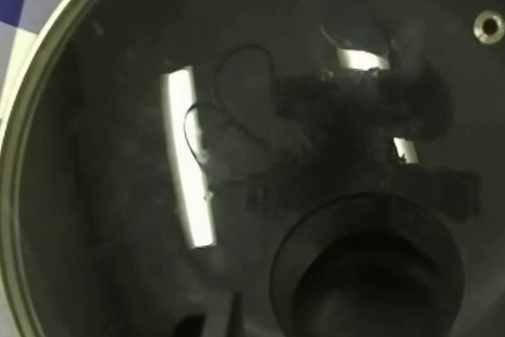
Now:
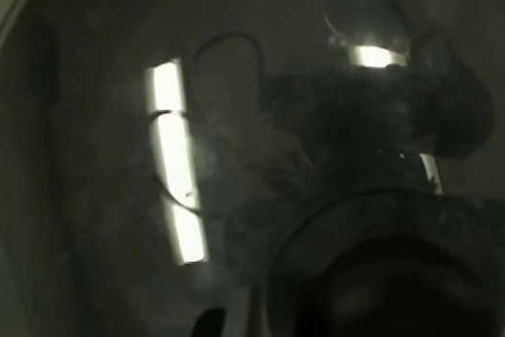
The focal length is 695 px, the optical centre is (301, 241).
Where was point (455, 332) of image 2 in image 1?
[419, 307]
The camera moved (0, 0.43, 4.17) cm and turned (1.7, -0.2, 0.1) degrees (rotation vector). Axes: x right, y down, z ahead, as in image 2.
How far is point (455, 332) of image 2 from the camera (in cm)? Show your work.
Match in image 1: (419, 307)
Lens distortion: small
Without the rotation = (419, 307) rotated by (-1.7, 0.2, -0.1) degrees = (422, 328)
Disparity in x = 422 - 455 = -33 px
Pixels from centre = 422 - 301 = 121 px
Depth = (focal length × move right - pixels from centre × move ahead) / disparity = (695 × 0 - 121 × 4.17) / (-33) = (0 - 504.57) / (-33) = -504.57 / (-33) = 15.3 cm
